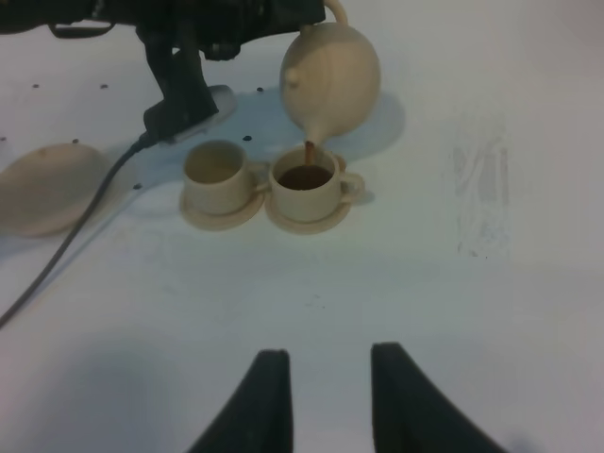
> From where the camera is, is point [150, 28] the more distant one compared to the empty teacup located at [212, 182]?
No.
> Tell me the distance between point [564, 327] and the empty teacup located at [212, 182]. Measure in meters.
0.262 m.
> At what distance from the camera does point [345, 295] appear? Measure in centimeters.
38.3 cm.
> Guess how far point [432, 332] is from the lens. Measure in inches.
14.1 in.
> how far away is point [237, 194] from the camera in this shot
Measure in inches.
16.2 in.
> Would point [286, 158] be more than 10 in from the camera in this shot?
Yes.
